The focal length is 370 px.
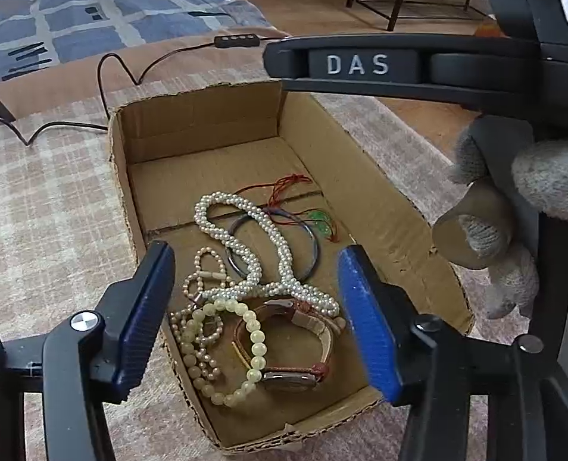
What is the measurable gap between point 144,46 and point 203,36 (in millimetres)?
92

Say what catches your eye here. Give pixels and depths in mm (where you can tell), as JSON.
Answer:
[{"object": "shallow cardboard box", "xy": [396, 193], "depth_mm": 251}, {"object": "long white pearl necklace", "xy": [247, 253]}, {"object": "thin dark bangle", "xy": [316, 253]}, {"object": "pale green bead bracelet", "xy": [253, 348]}, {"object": "watch", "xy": [295, 378], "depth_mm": 190}]

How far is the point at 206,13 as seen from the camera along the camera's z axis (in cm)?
57.2

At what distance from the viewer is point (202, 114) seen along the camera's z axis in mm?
299

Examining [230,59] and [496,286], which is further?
[230,59]

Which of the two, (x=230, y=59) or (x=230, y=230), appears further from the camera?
(x=230, y=59)

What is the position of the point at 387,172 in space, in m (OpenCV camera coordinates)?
(0.103, -0.055, 0.350)

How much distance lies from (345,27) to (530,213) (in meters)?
1.617

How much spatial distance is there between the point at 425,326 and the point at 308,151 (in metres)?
0.258

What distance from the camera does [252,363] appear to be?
0.190m

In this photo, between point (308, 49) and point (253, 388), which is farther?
point (253, 388)

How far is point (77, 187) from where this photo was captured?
0.276 metres

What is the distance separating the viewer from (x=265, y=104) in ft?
1.057

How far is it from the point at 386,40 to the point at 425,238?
17.0cm

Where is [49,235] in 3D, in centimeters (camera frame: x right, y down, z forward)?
(-18.0, 1.1, 24.3)

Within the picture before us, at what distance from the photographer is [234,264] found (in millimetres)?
257

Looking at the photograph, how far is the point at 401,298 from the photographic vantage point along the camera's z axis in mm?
95

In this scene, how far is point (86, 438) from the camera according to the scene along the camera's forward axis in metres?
0.048
